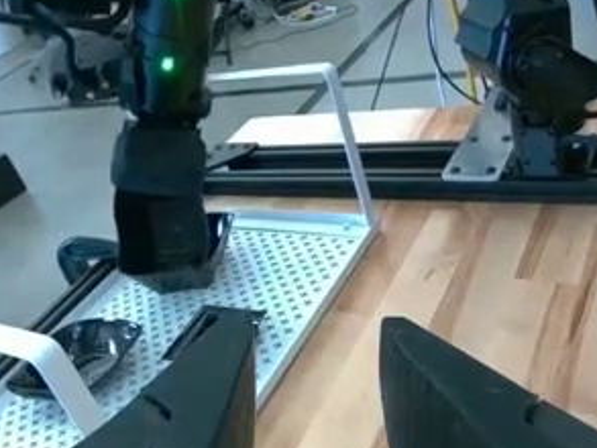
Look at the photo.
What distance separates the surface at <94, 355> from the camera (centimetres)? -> Approx. 50.0 centimetres.
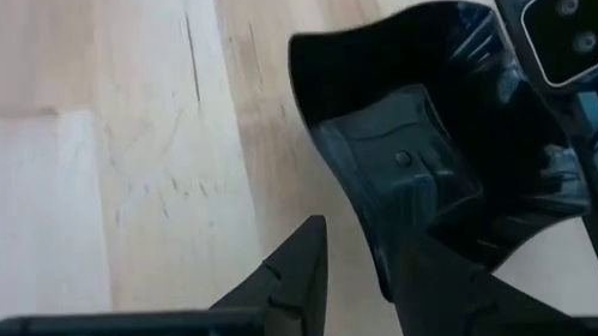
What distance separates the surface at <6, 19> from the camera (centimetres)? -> Approx. 13.4 centimetres.
